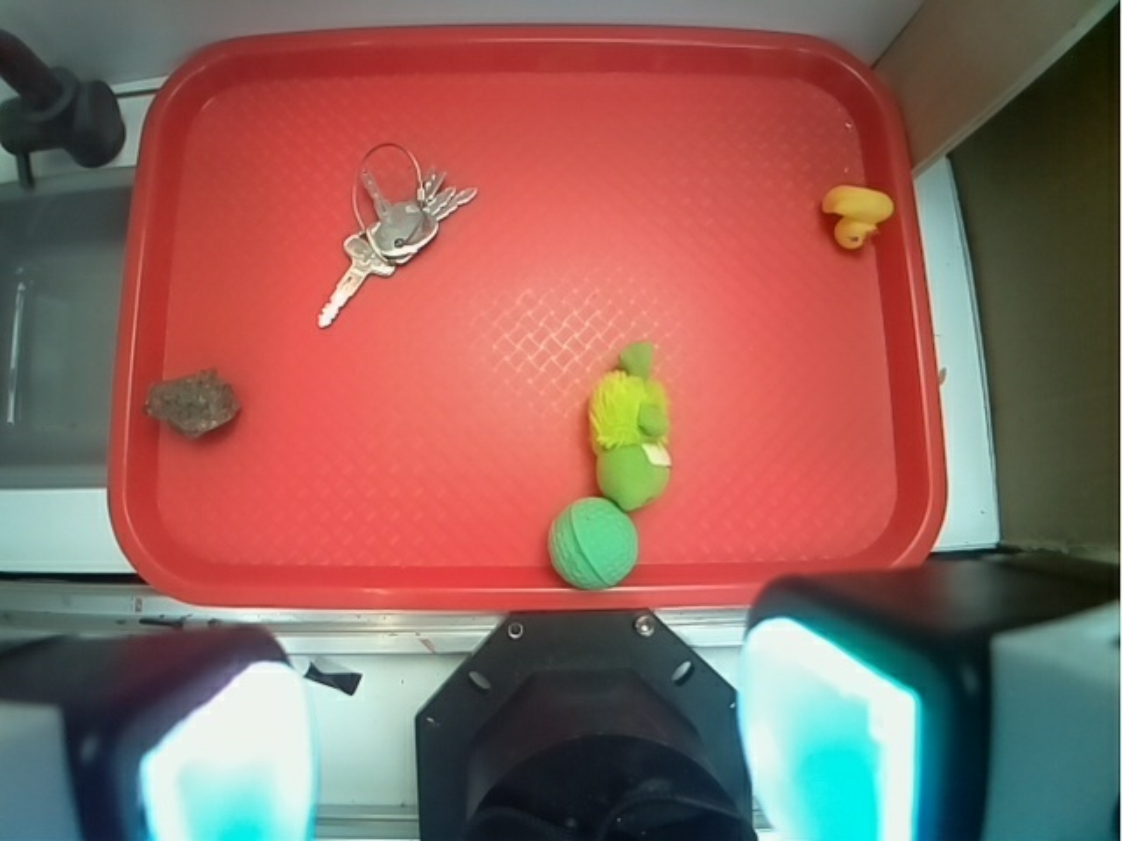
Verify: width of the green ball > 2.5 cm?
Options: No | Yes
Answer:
Yes
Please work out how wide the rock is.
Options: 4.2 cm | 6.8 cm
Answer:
4.2 cm
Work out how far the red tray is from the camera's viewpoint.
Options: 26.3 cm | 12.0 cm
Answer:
26.3 cm
